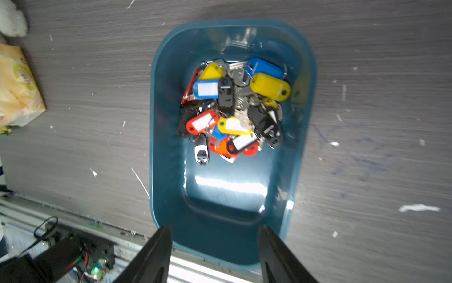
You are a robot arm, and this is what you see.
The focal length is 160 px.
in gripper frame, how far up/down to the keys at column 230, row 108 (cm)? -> 3.4 up
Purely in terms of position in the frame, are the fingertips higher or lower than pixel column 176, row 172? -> lower
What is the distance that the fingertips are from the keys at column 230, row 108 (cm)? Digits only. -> 14.0
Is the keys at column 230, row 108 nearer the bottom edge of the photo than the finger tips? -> no
